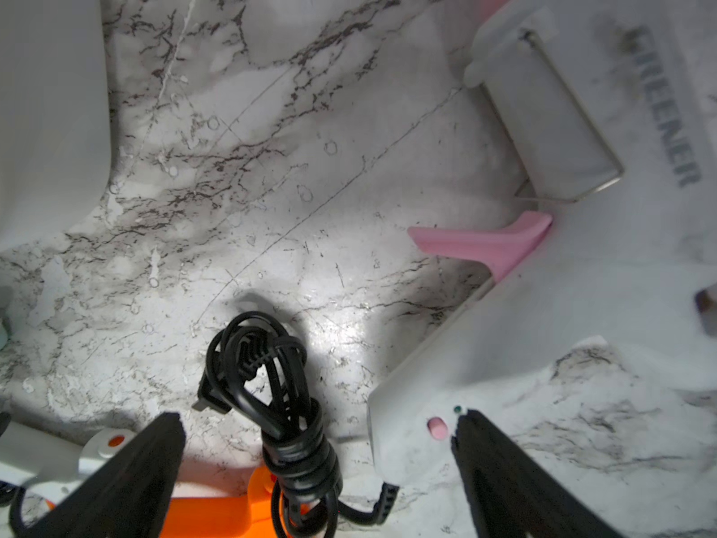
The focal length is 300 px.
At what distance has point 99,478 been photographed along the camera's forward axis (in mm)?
62

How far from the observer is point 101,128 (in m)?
0.12

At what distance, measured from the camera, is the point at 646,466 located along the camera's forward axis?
180 millimetres

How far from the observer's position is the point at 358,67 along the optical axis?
0.12 metres

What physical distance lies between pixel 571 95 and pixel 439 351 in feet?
0.28

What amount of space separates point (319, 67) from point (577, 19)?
8.4 centimetres

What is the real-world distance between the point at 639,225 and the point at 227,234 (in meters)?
0.15

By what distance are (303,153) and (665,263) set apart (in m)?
0.13

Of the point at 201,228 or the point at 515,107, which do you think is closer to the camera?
the point at 515,107

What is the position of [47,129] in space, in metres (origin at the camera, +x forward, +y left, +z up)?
(0.089, 0.107, 0.045)

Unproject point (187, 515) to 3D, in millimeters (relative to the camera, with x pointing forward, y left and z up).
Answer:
(169, 102, -136)

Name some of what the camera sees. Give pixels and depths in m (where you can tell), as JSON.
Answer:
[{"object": "pink-triggered glue gun", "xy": [575, 289], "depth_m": 0.112}, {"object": "cord", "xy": [258, 354]}]

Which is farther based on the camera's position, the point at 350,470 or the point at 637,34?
the point at 350,470

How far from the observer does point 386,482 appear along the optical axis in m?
0.14

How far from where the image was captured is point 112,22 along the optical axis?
11.4 centimetres

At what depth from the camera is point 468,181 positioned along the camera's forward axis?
0.451 feet

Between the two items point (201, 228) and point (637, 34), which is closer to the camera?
point (637, 34)

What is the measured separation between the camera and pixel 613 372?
0.16m
